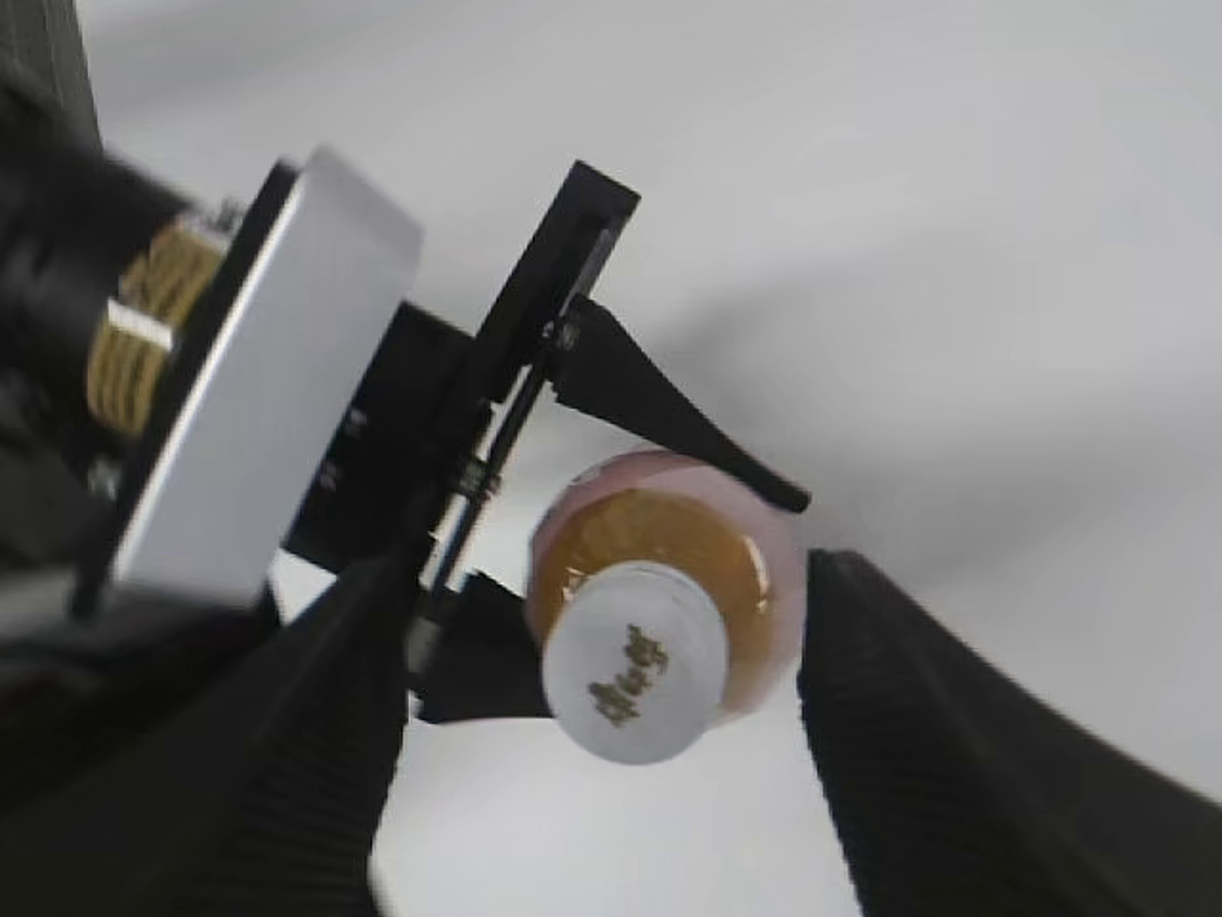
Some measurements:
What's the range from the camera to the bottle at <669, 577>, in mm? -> That's 156 millimeters.
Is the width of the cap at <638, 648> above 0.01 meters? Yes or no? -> yes
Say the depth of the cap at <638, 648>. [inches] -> It's roughly 5.7 inches from the lens.
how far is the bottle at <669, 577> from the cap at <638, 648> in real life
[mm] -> Approximately 15 millimeters.
